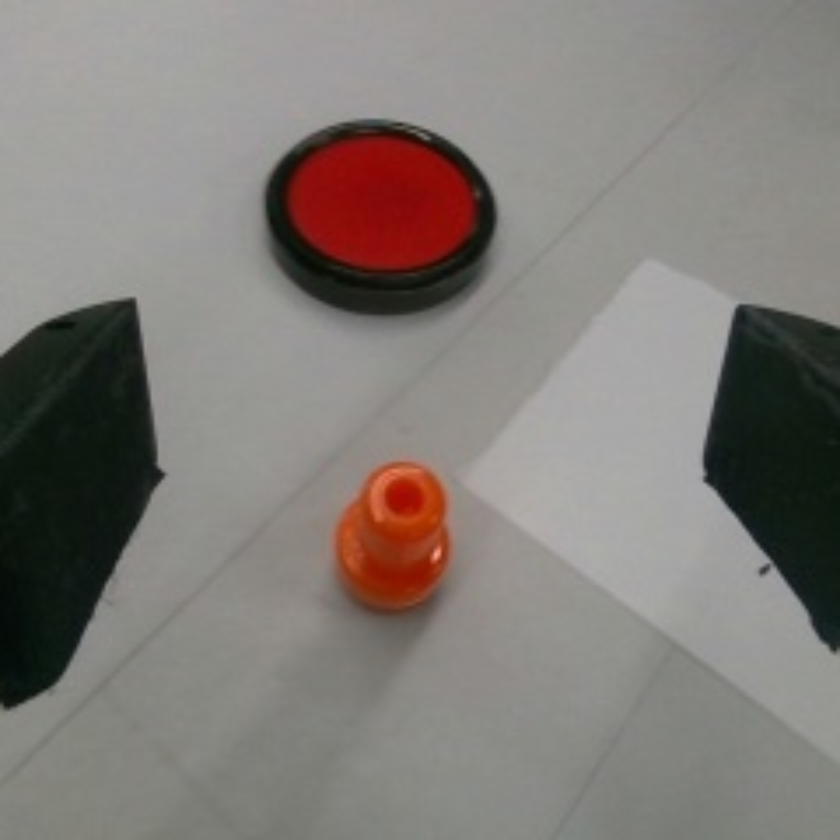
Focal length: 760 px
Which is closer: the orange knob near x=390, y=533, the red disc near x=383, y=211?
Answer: The orange knob
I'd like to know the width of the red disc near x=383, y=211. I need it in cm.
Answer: 5.5 cm
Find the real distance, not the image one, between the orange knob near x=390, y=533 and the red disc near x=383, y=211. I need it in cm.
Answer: 11.1 cm
